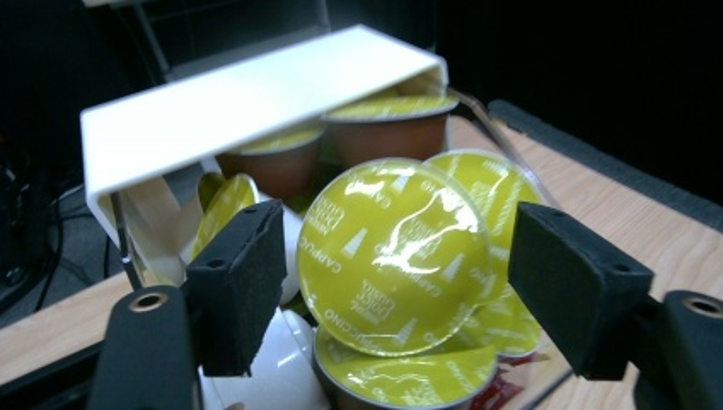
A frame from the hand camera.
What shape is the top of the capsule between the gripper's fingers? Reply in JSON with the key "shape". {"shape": "round"}
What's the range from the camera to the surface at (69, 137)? 1411 millimeters
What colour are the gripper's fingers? Black
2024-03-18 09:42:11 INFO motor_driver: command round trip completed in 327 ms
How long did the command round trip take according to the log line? The command round trip took 327 ms.
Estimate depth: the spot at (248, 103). 144 millimeters
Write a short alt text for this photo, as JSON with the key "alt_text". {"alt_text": "A robot gripper reaching towards coffee capsules with shiny yellow-green foil tops in a container on a wooden table"}
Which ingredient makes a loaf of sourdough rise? A sourdough starter
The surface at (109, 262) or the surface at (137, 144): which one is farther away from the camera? the surface at (109, 262)
